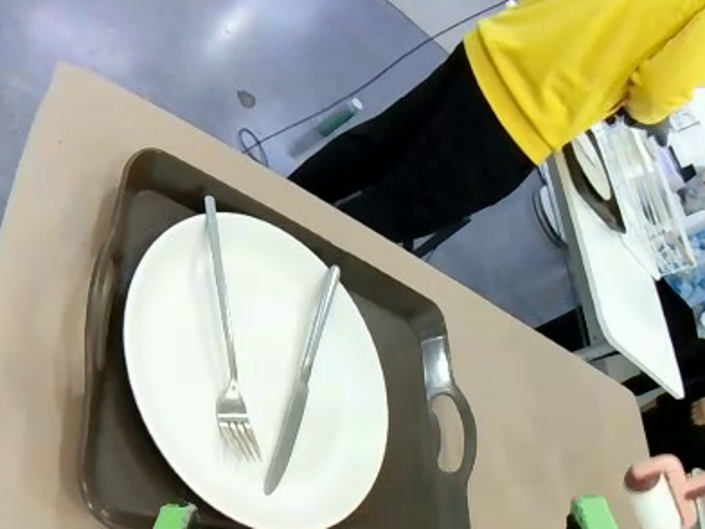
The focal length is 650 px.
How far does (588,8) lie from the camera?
961mm

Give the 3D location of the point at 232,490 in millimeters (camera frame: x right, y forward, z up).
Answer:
(-82, 417, -151)

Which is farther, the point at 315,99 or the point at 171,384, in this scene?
the point at 315,99

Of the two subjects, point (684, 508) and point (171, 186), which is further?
point (684, 508)

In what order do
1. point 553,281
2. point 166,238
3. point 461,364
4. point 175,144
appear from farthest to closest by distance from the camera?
point 553,281
point 461,364
point 175,144
point 166,238

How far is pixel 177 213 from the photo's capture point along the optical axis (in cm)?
50.8

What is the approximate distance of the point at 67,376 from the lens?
0.38m

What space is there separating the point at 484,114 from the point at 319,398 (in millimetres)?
725

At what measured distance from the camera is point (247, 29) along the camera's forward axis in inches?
83.27

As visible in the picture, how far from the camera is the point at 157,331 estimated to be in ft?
1.40

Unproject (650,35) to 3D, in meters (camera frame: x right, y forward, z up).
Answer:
(0.471, 0.935, 0.380)

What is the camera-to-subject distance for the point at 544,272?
326.3 cm

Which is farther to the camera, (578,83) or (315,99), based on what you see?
(315,99)

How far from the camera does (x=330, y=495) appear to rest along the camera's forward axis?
47.6 centimetres

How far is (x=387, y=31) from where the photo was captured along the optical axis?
9.884 feet

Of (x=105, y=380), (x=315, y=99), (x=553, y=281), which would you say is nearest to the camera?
(x=105, y=380)

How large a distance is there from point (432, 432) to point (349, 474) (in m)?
0.16

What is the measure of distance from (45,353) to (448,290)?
515 millimetres

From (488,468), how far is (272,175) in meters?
0.40

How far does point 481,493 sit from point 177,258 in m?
0.42

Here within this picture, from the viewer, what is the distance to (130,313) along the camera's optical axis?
1.346 ft

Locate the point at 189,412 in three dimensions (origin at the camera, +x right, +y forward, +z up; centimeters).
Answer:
(-11.0, 42.1, -9.8)

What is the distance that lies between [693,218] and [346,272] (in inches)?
64.44
